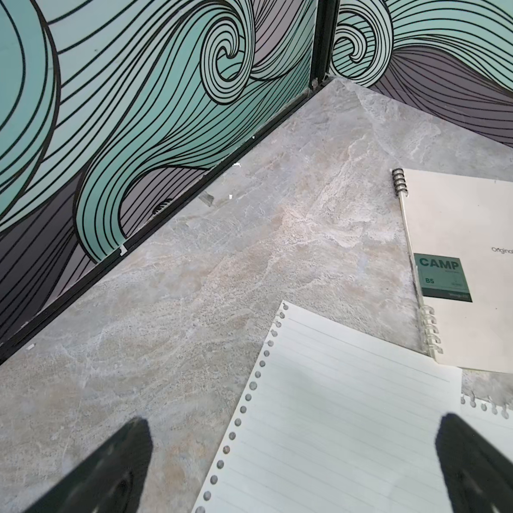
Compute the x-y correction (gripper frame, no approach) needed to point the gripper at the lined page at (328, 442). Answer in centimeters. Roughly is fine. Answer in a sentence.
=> To line the gripper up with the lined page at (328, 442) in its own frame, it should move 3 centimeters right and 14 centimeters down.
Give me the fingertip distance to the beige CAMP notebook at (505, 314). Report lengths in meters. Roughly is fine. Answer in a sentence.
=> The beige CAMP notebook at (505, 314) lies roughly 0.30 meters from the fingertips.
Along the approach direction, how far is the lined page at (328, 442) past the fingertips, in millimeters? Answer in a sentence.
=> To be level with the lined page at (328, 442), the gripper must still advance 82 millimeters.
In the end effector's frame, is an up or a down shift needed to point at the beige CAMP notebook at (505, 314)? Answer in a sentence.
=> In gripper coordinates, the vertical direction toward the beige CAMP notebook at (505, 314) is down.
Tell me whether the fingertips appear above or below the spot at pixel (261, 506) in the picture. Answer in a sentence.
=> The fingertips appear above the spot at pixel (261, 506) in the picture.
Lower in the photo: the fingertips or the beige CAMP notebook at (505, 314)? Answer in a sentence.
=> The fingertips are lower in the photo.
